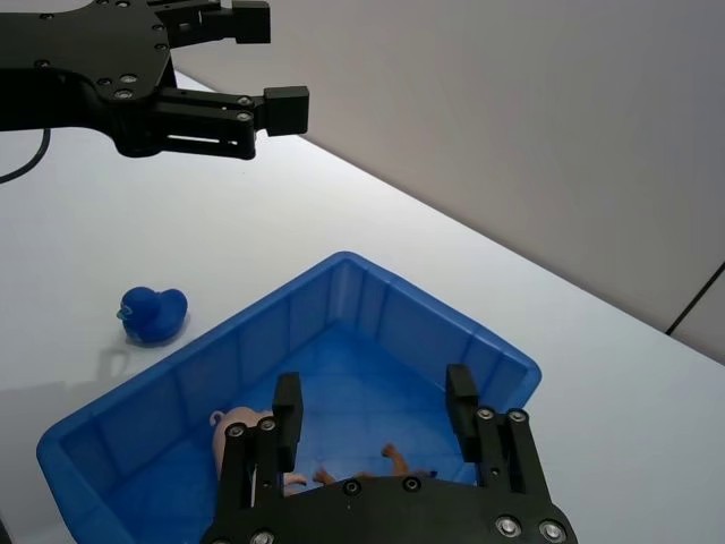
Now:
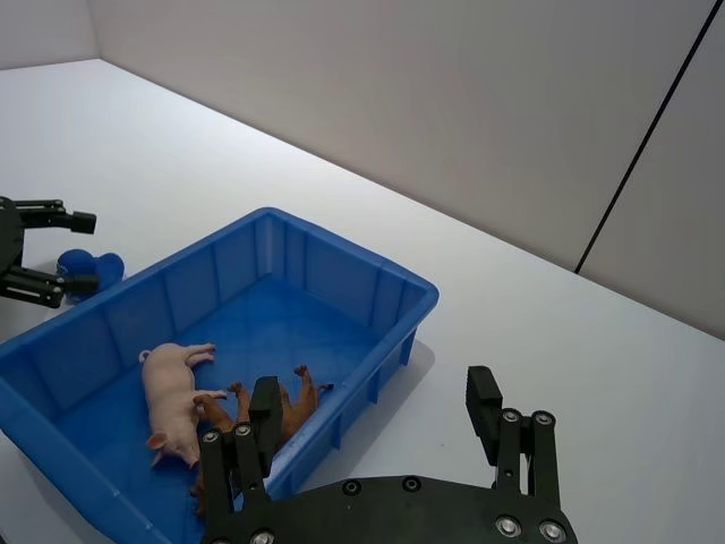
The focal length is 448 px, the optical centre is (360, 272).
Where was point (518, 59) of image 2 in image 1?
[628, 100]
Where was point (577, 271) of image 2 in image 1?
[669, 332]
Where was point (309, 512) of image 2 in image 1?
on the gripper
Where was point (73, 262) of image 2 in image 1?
[136, 301]
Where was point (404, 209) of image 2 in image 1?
[476, 247]
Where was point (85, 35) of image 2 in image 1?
hidden
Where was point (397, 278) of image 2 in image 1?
[491, 349]
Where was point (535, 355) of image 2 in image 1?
[631, 437]
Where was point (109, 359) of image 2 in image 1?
[175, 420]
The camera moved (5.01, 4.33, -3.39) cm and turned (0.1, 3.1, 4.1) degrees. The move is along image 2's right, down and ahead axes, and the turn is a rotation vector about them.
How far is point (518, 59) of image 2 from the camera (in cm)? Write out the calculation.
Match in image 1: (628, 100)
Lens distortion: small
Corrected for the turn = (628, 100) rotated by (-0.1, -3.1, -4.1) degrees = (584, 89)
Shift in x = 584 - 518 = 66 px
Pixels from centre = 584 - 360 = 224 px
Depth = (focal length * move right - pixels from centre * move ahead) / shift = (448 * 5.01 - 224 * (-3.39)) / 66 = (2244.48 - (-759.36)) / 66 = 3003.84 / 66 = 45.5 cm
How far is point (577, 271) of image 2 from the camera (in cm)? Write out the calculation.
Match in image 1: (669, 332)
Lens distortion: small
Corrected for the turn = (669, 332) rotated by (-0.1, -3.1, -4.1) degrees = (638, 310)
Shift in x = 638 - 577 = 61 px
Pixels from centre = 638 - 360 = 278 px
Depth = (focal length * move right - pixels from centre * move ahead) / shift = (448 * 5.01 - 278 * (-3.39)) / 61 = (2244.48 - (-942.42)) / 61 = 3186.9 / 61 = 52.2 cm
